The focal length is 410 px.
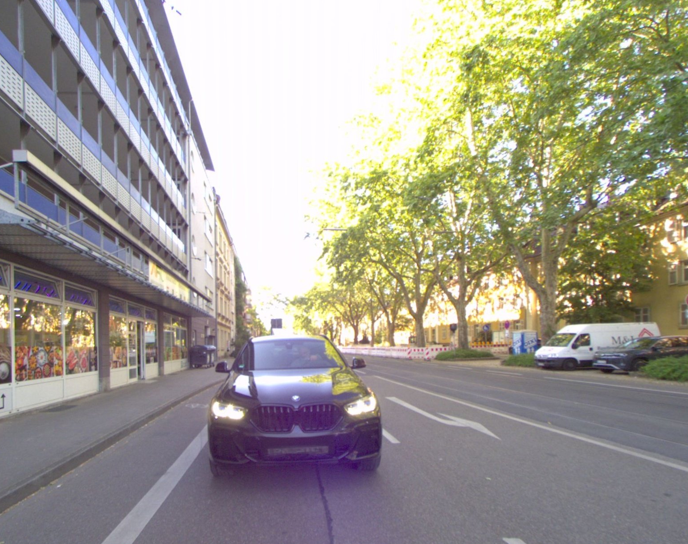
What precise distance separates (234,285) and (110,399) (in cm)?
4347

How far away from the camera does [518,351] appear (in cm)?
3066

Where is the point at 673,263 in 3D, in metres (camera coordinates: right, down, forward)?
(22.43, -0.16, 32.12)

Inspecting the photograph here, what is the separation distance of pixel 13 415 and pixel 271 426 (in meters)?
6.50

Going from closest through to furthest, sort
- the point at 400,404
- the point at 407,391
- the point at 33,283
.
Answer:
the point at 33,283 < the point at 400,404 < the point at 407,391

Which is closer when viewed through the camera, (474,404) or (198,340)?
(474,404)

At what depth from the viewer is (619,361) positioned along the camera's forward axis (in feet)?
61.0

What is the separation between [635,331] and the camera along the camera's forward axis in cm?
2213

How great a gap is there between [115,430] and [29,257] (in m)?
4.13

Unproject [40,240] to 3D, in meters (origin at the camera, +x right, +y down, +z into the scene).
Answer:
(-4.71, -0.50, 5.88)

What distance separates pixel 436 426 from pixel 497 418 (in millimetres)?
1645

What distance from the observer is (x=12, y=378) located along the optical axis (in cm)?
685

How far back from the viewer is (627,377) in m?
18.3

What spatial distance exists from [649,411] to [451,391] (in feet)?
16.1

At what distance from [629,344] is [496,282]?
3378 cm

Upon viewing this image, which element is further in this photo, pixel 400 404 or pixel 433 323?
pixel 433 323

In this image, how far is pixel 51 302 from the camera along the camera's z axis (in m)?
10.2

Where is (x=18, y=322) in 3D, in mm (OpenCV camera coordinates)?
(-19404, 2854, 21618)

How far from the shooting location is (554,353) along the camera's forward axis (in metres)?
21.6

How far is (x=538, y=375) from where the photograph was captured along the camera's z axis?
1951 cm

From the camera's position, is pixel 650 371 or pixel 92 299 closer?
pixel 92 299

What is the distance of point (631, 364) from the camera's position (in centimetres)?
1849

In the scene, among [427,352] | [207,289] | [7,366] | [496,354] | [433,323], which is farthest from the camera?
[433,323]
